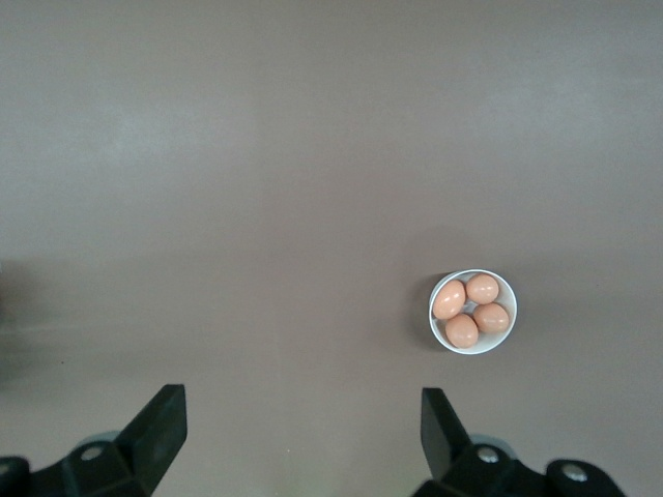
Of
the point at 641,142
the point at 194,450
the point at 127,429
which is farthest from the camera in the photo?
the point at 194,450

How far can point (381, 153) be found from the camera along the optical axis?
54.5 centimetres

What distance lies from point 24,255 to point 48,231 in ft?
0.165

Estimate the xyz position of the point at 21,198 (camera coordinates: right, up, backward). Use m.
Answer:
(-0.430, 0.071, -0.546)

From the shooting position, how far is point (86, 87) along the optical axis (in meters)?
0.523

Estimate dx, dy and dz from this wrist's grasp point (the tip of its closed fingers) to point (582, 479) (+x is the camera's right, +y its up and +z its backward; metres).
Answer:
(0.068, 0.007, 0.072)

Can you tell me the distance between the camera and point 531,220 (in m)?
0.564

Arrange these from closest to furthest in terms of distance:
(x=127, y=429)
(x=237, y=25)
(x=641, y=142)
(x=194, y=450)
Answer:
1. (x=127, y=429)
2. (x=237, y=25)
3. (x=641, y=142)
4. (x=194, y=450)

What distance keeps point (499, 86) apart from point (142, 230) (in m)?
0.526

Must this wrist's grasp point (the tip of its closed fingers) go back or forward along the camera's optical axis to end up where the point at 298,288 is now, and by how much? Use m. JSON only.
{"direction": "forward", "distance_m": 0.411}

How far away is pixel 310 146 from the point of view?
21.32 inches

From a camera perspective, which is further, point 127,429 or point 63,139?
point 63,139

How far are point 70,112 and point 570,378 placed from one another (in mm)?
809

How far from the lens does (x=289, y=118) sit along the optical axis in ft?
1.755

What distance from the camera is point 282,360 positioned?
0.593 m

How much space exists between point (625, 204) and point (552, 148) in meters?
0.135

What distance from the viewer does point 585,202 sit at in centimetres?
56.1

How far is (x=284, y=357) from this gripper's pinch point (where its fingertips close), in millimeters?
444

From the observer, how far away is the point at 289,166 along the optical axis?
54.5 centimetres

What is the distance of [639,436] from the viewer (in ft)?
2.046

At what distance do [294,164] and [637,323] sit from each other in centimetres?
55.7

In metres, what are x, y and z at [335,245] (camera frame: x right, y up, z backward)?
(0.002, 0.006, -0.565)

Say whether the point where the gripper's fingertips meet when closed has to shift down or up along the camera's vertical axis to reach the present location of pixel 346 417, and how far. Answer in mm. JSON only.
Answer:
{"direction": "down", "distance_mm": 196}

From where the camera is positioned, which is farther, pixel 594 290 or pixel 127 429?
pixel 594 290

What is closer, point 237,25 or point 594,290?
point 237,25

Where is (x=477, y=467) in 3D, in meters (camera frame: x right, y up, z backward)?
(0.036, -0.054, -0.099)

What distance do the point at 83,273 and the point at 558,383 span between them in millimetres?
721
